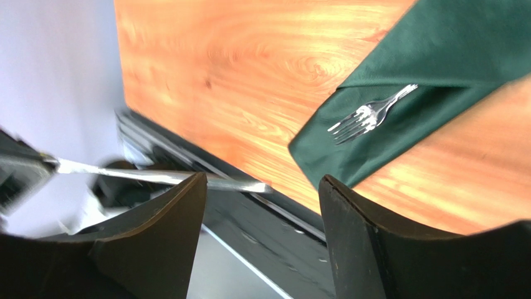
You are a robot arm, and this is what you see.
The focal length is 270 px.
[request] Suppose the silver fork located at (x=366, y=118) gets towed away from the thin silver utensil located at (x=164, y=177). Which side of the silver fork located at (x=366, y=118) is at the front, left or right?
[reply] right
[request] Suppose the planner flips the frame vertically. Which side, left or right, holds the silver fork located at (x=366, y=118)?
[reply] right
[request] Towing the thin silver utensil located at (x=164, y=177) and the silver fork located at (x=366, y=118) away from the lens together, is the thin silver utensil located at (x=164, y=177) the trailing one?
[reply] no
[request] In top-left-origin pixel coordinates, is the y of the silver fork located at (x=366, y=118) minus the y of the thin silver utensil located at (x=164, y=177) negative or positive?
[reply] negative
